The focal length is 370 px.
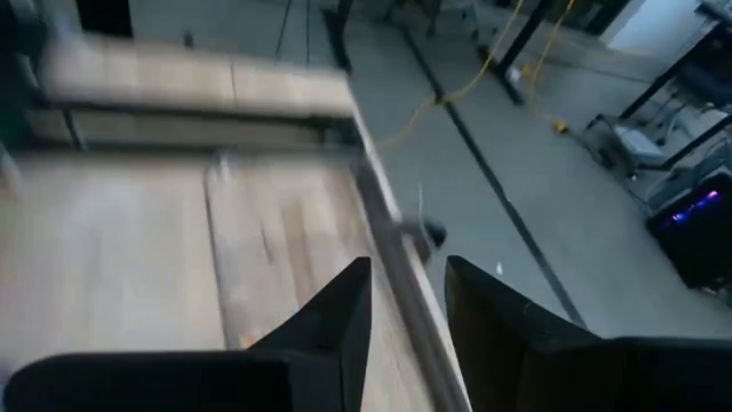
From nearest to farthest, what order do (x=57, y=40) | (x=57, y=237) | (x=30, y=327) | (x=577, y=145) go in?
(x=30, y=327)
(x=57, y=237)
(x=57, y=40)
(x=577, y=145)

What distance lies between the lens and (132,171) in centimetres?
35.5

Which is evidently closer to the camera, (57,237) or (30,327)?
(30,327)

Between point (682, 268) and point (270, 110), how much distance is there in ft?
8.134

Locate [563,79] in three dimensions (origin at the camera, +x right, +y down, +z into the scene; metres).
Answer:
(1.710, -1.145, 3.309)

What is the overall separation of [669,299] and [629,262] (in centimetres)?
24.4

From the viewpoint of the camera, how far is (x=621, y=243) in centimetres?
206.7

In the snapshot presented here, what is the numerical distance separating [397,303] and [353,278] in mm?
295

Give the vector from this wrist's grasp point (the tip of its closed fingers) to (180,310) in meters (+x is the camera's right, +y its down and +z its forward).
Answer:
(-0.163, 0.063, 0.182)

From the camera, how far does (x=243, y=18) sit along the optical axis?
7.378 feet

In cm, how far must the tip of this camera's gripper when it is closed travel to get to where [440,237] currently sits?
31.8

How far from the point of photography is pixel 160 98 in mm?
418

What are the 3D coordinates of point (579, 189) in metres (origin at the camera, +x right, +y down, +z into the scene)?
(1.284, -0.110, 2.294)

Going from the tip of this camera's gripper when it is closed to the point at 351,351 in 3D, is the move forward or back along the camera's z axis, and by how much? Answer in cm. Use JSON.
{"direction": "back", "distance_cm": 4.3}

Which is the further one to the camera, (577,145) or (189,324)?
(577,145)

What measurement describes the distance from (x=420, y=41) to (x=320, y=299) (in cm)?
310.4

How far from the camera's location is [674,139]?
2818 millimetres

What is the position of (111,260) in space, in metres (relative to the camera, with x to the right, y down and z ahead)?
(-0.212, 0.043, 0.297)

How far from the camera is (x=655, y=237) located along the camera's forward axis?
87.12 inches

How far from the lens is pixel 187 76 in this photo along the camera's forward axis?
0.462 metres

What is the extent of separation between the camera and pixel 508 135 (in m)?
2.431

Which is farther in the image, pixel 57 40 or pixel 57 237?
pixel 57 40

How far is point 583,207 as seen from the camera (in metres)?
2.174

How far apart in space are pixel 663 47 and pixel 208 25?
465.3 cm

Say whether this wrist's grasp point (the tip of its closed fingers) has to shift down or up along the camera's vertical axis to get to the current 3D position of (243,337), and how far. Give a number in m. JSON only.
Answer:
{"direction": "down", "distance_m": 0.085}

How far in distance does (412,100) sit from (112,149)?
2100 mm

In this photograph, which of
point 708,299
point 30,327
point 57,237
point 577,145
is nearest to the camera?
point 30,327
